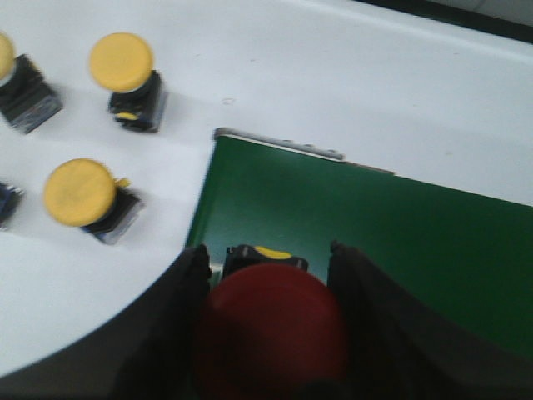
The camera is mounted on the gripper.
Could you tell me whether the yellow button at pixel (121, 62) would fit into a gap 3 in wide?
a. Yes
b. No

a

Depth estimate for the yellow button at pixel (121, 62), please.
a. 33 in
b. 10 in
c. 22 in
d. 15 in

b

